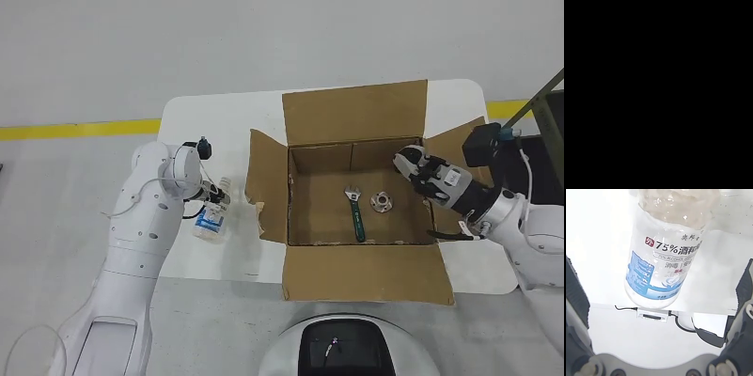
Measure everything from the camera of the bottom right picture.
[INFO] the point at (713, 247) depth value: 20.6 centimeters.
